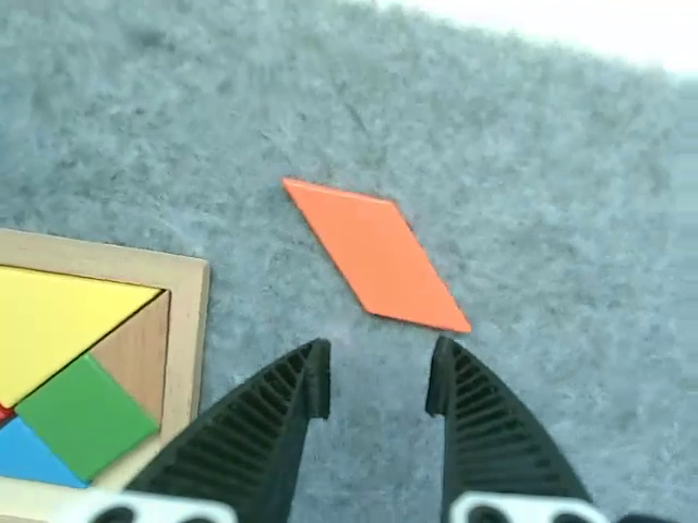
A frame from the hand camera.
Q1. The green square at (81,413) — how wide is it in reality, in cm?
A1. 3.5 cm

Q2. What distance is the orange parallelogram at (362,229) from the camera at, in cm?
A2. 15.3 cm

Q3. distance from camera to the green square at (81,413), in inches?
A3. 6.5 in

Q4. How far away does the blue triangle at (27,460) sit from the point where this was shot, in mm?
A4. 170 mm

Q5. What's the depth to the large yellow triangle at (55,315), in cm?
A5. 15.9 cm

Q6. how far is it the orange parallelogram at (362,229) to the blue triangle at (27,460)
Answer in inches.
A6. 5.6 in

